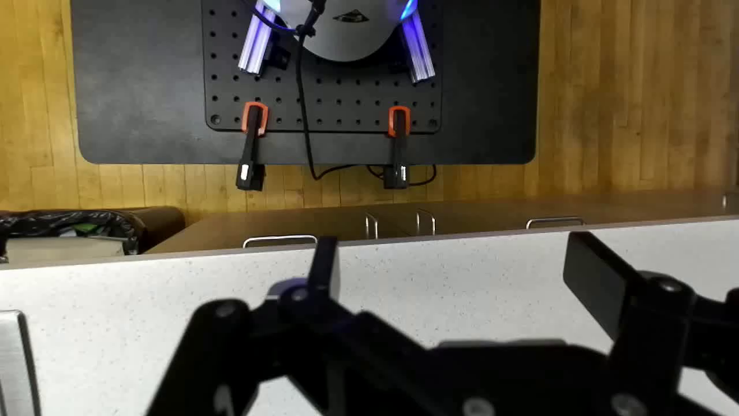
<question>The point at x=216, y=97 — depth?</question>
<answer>531 mm</answer>
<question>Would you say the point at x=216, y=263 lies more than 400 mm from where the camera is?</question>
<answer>yes</answer>
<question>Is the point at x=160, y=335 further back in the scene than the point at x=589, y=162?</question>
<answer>no</answer>
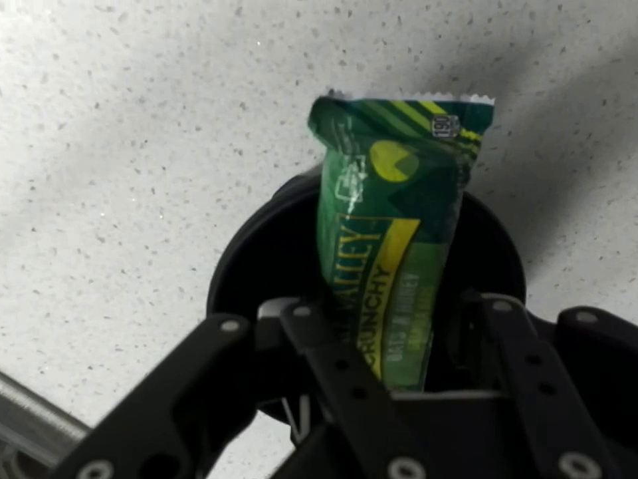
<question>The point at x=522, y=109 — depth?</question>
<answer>220 mm</answer>
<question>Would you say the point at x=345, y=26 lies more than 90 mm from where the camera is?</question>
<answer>yes</answer>
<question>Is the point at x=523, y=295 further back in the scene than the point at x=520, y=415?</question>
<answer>yes</answer>
